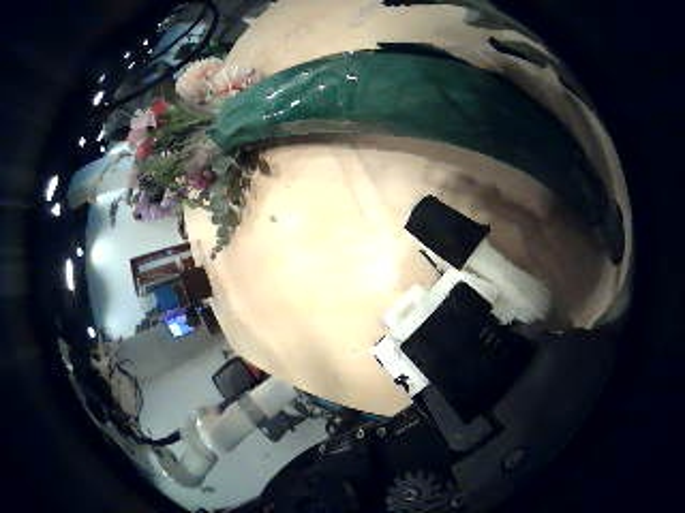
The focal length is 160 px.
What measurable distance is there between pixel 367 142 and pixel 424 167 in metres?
0.04

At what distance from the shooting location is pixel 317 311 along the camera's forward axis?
0.452ft

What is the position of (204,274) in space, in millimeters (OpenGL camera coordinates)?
(-450, -74, -448)

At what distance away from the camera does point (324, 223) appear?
0.11 meters

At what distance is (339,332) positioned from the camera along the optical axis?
12.9 cm

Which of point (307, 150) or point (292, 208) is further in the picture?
point (292, 208)

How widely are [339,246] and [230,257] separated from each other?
229 mm

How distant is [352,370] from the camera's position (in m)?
0.13

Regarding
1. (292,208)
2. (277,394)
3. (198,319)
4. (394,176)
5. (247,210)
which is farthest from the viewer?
(198,319)

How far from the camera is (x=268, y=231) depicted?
0.498 feet

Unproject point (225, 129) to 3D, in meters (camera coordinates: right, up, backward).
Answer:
(-0.076, 0.084, -0.077)

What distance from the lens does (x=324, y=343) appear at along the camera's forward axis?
146mm

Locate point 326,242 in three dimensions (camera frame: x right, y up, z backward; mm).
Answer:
(-7, 7, -113)

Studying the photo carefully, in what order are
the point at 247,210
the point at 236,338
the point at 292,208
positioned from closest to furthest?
the point at 292,208
the point at 247,210
the point at 236,338

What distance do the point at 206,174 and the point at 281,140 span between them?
8.0 centimetres

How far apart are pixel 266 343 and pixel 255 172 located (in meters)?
0.27

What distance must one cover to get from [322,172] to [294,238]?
58 mm

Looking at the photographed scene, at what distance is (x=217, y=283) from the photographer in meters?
0.37

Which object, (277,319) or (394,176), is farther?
(277,319)

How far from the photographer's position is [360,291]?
0.11m

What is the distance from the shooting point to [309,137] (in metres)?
0.10

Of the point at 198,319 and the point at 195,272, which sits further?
the point at 198,319

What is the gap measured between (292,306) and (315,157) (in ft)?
0.46
